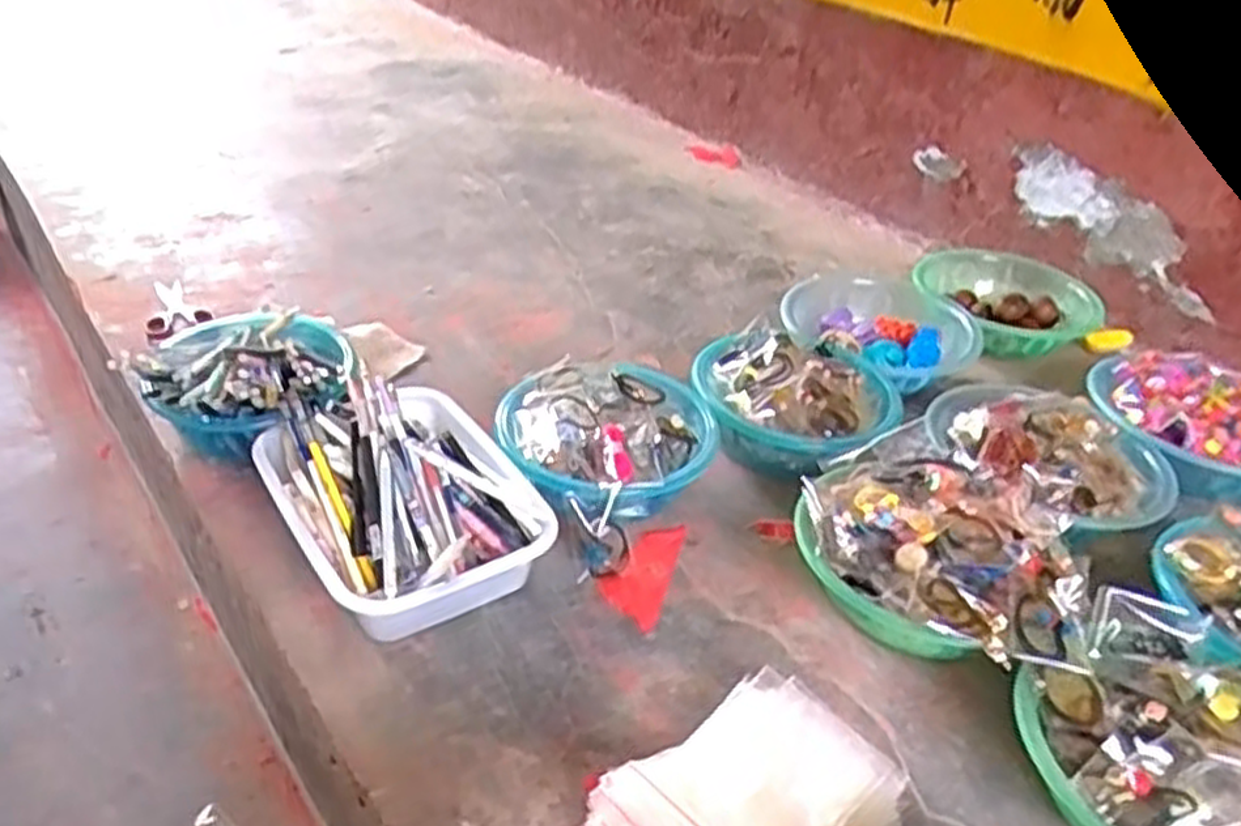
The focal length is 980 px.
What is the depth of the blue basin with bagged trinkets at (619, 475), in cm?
101.0
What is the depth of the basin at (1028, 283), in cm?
132.5
